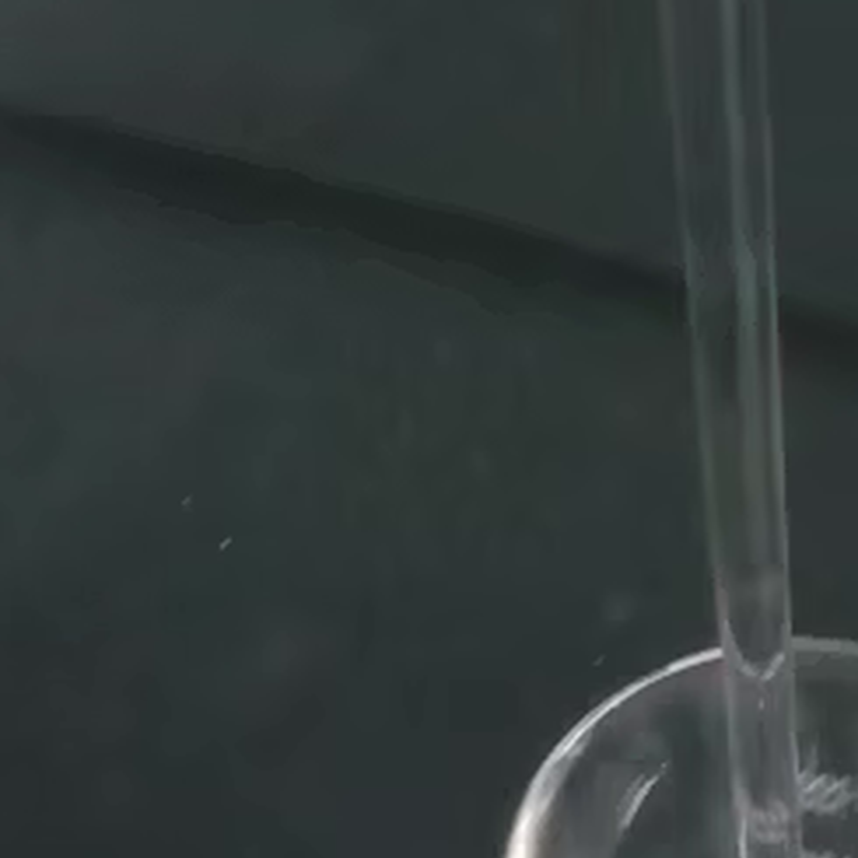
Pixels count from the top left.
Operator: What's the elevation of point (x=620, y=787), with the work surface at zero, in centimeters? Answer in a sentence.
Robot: Its height is 9cm.
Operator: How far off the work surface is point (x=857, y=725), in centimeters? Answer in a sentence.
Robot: Its height is 9cm.
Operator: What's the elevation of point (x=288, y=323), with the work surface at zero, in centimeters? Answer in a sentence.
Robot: Its height is 0cm.
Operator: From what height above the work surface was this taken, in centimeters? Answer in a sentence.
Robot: It's 31cm up.
